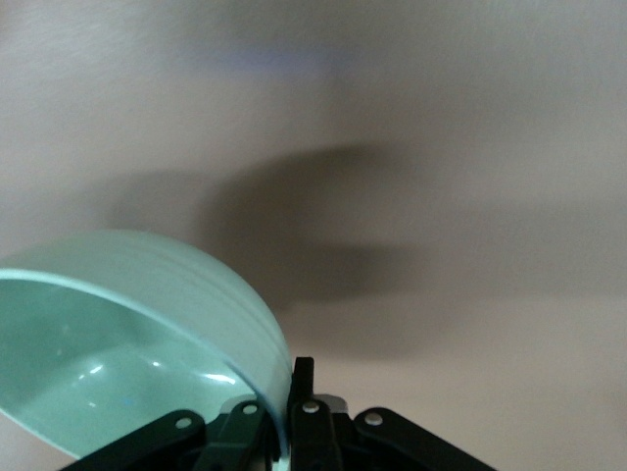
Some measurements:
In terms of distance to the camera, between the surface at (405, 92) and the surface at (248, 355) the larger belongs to the surface at (405, 92).
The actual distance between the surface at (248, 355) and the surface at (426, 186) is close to 0.100 m.
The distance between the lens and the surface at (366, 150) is 0.156 m.
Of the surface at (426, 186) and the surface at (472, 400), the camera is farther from the surface at (472, 400).
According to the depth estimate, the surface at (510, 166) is 0.148 m from the camera.
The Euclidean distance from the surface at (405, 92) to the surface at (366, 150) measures 0.027 m.
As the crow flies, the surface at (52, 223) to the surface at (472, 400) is 0.266 m.
